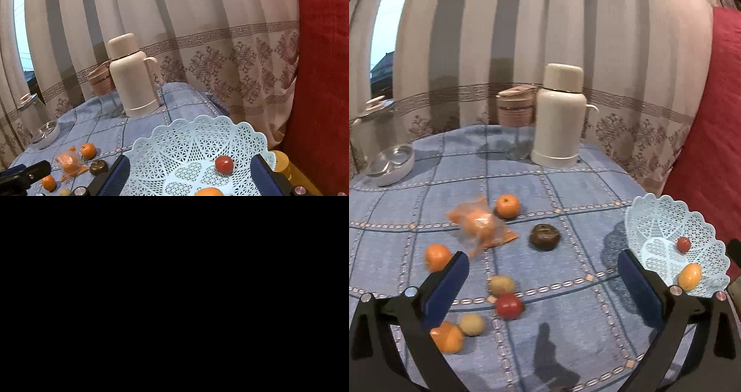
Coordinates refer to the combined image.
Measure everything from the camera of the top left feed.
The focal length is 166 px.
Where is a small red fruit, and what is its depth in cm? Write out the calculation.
Location: (224, 164)
Edge pixels: (214, 165), (234, 165)
Size in pixels = 234 - 214 = 20 px
True size: about 2.8 cm
Distance from the camera = focal length * true size / size in pixels = 166 * 2.8 / 20 = 23.2 cm
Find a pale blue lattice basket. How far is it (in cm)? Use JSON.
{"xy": [198, 124], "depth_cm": 29.8}
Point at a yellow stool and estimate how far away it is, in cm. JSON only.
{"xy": [280, 159], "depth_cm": 90.4}
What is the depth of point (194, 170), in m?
0.258
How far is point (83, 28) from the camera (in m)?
0.534
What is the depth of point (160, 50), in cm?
67.5
